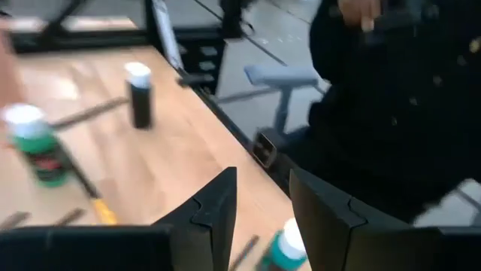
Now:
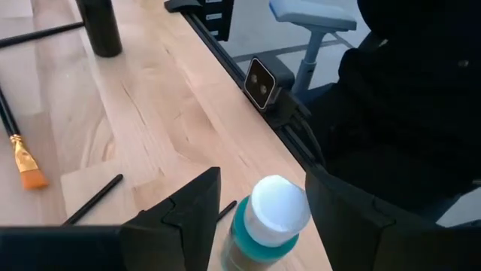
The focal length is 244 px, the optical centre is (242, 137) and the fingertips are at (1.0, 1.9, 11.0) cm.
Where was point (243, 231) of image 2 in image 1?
[279, 253]
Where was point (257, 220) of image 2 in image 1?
[287, 243]
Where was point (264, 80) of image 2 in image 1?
[267, 147]
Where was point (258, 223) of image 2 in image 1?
[287, 245]
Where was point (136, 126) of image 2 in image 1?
[177, 185]
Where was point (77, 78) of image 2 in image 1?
[125, 149]
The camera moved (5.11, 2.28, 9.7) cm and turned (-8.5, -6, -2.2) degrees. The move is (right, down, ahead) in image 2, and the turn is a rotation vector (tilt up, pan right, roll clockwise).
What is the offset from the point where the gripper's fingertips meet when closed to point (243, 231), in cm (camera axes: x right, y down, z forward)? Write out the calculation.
In image 1: (279, 253)
Lens distortion: small
With the camera's turn undone = (279, 253) rotated by (8.5, 6, 2.2) degrees = (299, 215)
Disparity in x = 299 - 243 = 56 px
Pixels from centre = 299 - 242 = 57 px
Depth = (focal length * move right - pixels from centre * move ahead) / disparity = (244 * 5.11 - 57 * 9.7) / 56 = (1246.84 - 552.9) / 56 = 693.94 / 56 = 12.4 cm
Right of the camera = (x - centre x) * depth / focal length = (243 - 242) * 12.4 / 244 = 0.1 cm
Down from the camera = (y - centre y) * depth / focal length = (231 - 137) * 12.4 / 244 = 4.8 cm
From the fingertips = (right, down, depth) - fingertips = (0.1, 4.8, 12.4) - (1.0, 1.9, 11.0) = (-0.9, 2.9, 1.4) cm
Would the fingertips close on that exact spot? no
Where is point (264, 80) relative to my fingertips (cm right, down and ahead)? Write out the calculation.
In image 1: (267, 147)
Lens distortion: small
With the camera's turn undone = (267, 147) rotated by (8.5, 6, 2.2) degrees = (294, 112)
Disparity in y = 112 - 80 = 32 px
Pixels from centre = 112 - 137 = -25 px
Depth = (focal length * move down - pixels from centre * move ahead) / disparity = (244 * 2.28 - (-25) * 9.7) / 32 = (556.32 - (-242.5)) / 32 = 798.82 / 32 = 25.0 cm
Right of the camera = (x - centre x) * depth / focal length = (264 - 242) * 25.0 / 244 = 2.3 cm
Down from the camera = (y - centre y) * depth / focal length = (80 - 137) * 25.0 / 244 = -5.8 cm
From the fingertips = (right, down, depth) - fingertips = (2.3, -5.8, 25.0) - (1.0, 1.9, 11.0) = (1.3, -7.7, 14.0) cm
Would the fingertips close on that exact spot? no
